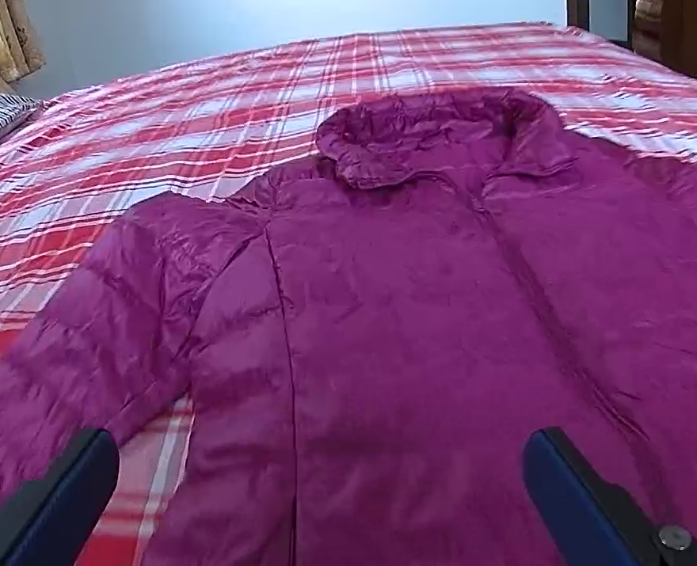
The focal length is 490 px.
Q: Which has more distance from the camera: point 235,437 or point 20,110?
A: The more distant is point 20,110.
Q: Distance between point 658,319 and point 286,174 please
A: About 32.4cm, straight-line.
Q: Looking at this photo, what's the depth of point 45,11?
A: That's 171.9cm.
Q: camera-to-point 38,328 minus camera-to-point 658,319?
A: By about 5.8cm.
Q: Need to know if point 286,174 is further from the camera than point 462,278. (Y/N)
A: Y
